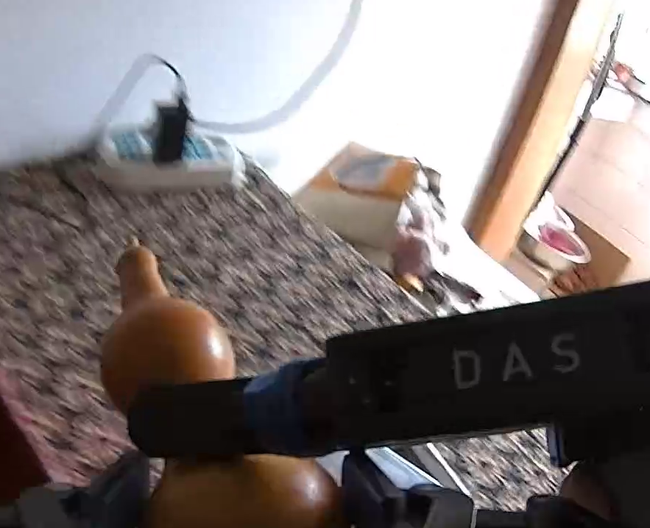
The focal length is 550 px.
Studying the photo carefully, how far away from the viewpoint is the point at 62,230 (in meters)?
0.508

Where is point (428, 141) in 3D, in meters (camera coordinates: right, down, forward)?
(0.229, -0.271, 1.177)

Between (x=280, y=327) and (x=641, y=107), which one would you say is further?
(x=641, y=107)

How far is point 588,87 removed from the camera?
148.5 cm

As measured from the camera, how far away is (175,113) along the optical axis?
1.853 ft

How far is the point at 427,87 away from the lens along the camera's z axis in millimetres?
1066

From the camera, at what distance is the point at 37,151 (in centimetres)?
61.0

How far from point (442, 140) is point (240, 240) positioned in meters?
0.777

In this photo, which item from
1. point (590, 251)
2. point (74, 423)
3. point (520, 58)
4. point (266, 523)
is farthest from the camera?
point (590, 251)

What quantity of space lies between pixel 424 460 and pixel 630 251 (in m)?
2.492

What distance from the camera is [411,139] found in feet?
3.705

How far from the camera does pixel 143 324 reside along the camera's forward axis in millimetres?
136

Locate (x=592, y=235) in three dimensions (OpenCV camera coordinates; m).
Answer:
(1.321, -0.169, 2.482)

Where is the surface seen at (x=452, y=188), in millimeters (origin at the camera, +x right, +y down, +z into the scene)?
(324, -194, 1360)

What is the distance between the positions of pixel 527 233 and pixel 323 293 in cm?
155.8

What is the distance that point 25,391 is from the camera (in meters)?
0.341

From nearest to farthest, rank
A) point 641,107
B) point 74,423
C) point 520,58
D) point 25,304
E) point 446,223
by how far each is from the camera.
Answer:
point 74,423
point 25,304
point 446,223
point 520,58
point 641,107

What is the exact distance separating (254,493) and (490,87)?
1.287 m

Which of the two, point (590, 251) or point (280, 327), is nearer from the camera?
point (280, 327)

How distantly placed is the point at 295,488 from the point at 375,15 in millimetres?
899

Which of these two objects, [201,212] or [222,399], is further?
[201,212]

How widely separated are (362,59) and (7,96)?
1.920 feet

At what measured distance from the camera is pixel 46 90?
1.889 ft
